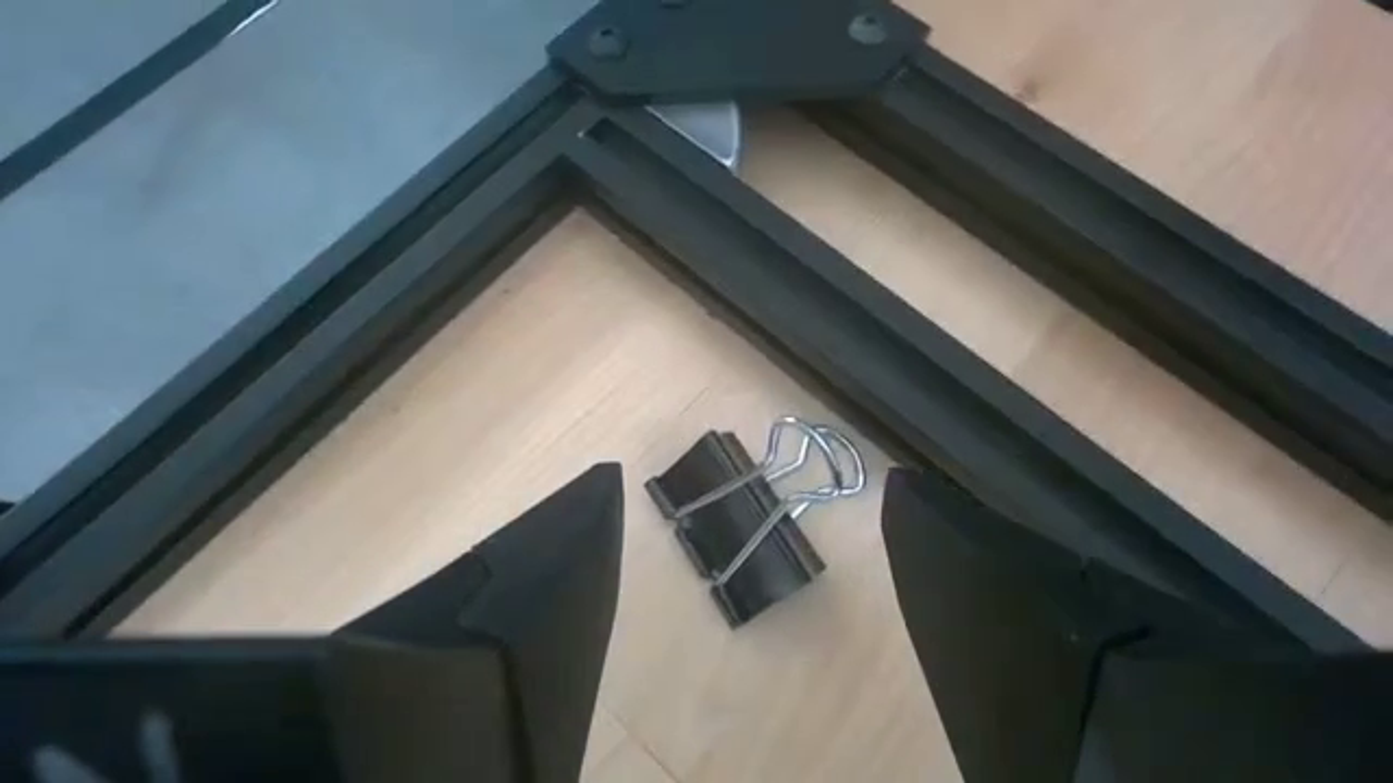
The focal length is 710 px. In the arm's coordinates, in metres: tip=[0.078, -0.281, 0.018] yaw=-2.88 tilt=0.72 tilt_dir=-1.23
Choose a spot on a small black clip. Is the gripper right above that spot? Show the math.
Small black clip: at (752, 553)
Where the gripper would land: (762, 530)
Gap right in the image ≈ -0.002 m
Gap up in the image ≈ -0.004 m
Image right, in the arm's axes = (cos(yaw), sin(yaw)) = (cos(-2.88), sin(-2.88)) = (-0.966, -0.259)
Image up, in the arm's axes = (-sin(yaw), cos(yaw)) = (0.259, -0.966)
Move = gap right × image right + gap up × image up = -0.002 × (-0.966, -0.259) + (-0.004) × (0.259, -0.966) = (0.001, 0.004) m
New position = tip + move = (0.078, -0.281) + (0.001, 0.004) = (0.079, -0.277) m
Distance to move = √(0.001² + 0.004²) = 0.004 m
Lined up (within 0.02 m)? 0.004 < 0.02, so yes
